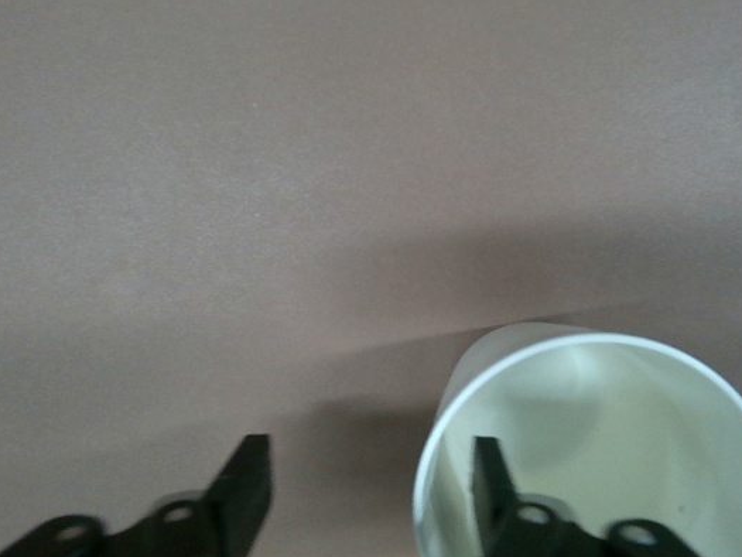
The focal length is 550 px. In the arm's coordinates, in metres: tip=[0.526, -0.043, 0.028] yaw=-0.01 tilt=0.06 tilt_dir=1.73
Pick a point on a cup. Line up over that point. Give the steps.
Cup: at (615, 424)
Going straight down, the gripper lands at: (377, 444)
Error right in the image ≈ 0.080 m
Error up in the image ≈ 0.011 m
Image right, in the arm's axes = (cos(yaw), sin(yaw)) = (cos(-0.01), sin(-0.01)) = (1.000, -0.010)
Image up, in the arm's axes = (-sin(yaw), cos(yaw)) = (0.010, 1.000)
Move = error right × image right + error up × image up = 0.080 × (1.000, -0.010) + 0.011 × (0.010, 1.000) = (0.080, 0.010) m
Target = tip + move = (0.526, -0.043) + (0.080, 0.010) = (0.606, -0.033) m
Distance to move = √(0.080² + 0.010²) = 0.081 m
Lined up already (within 0.02 m)? 0.081 ≥ 0.02, so no
